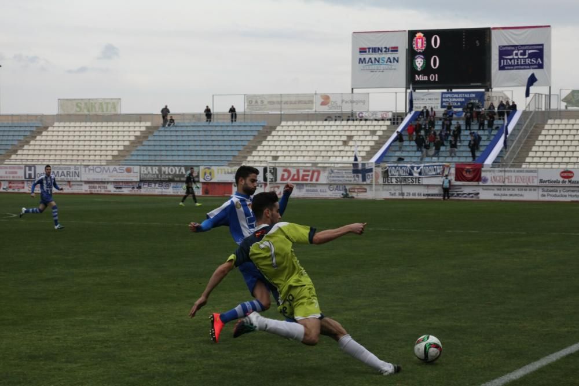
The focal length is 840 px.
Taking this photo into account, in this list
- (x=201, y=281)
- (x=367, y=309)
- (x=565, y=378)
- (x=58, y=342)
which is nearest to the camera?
(x=565, y=378)

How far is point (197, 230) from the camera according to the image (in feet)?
31.8

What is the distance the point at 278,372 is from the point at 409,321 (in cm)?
299

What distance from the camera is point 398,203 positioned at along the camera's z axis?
143 feet

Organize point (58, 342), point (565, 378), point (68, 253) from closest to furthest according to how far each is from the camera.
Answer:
point (565, 378)
point (58, 342)
point (68, 253)

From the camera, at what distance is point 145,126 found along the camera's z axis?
7019 cm

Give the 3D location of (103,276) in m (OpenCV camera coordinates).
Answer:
(-3.26, 1.45, 14.75)

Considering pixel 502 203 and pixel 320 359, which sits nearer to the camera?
pixel 320 359

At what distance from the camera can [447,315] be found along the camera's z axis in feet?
35.7

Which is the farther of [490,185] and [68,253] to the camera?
[490,185]

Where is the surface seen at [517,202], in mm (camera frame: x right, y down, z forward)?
(12264, 513, 45281)

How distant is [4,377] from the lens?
7.54 meters

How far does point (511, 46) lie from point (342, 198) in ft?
59.4

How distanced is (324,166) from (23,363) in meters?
45.9

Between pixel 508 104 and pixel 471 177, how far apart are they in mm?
11813

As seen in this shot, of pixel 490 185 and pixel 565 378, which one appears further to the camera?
pixel 490 185

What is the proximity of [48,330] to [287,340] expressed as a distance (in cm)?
281

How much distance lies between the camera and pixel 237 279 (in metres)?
14.7

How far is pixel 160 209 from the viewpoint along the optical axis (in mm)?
37438

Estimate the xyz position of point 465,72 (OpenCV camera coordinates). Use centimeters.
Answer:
(1229, -844, 5897)

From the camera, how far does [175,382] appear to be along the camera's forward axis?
744cm

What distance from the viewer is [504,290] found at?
13117mm

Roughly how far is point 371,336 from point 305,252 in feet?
31.9
